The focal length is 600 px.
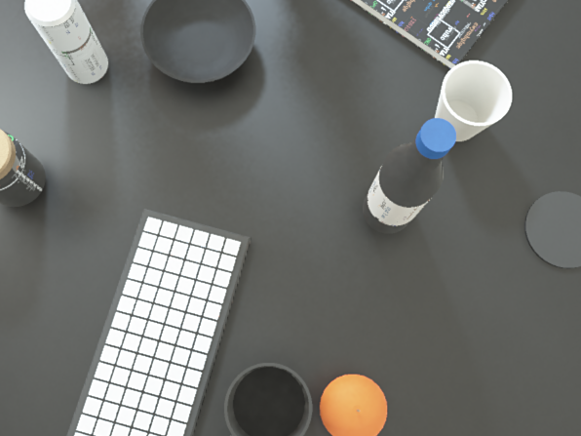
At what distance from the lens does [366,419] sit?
60.1 cm

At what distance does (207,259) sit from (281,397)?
17.5 centimetres

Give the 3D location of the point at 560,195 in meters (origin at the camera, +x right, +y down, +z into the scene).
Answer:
(0.327, -0.027, 0.730)

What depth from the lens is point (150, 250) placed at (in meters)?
0.690

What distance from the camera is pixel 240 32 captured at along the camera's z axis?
765 millimetres

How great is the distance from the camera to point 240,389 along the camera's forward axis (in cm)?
66.2

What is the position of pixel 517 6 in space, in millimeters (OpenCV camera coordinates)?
(298, -278, 799)

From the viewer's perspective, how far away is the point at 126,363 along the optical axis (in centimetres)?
65.4

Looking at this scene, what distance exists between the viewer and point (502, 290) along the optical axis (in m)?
0.703

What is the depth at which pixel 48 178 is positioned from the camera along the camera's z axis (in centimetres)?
72.3

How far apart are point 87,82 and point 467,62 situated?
0.456 meters

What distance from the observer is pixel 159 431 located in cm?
63.7

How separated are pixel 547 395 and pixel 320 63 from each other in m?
0.480

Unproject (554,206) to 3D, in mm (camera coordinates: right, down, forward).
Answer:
(318, -14, 726)

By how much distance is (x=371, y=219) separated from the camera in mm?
696
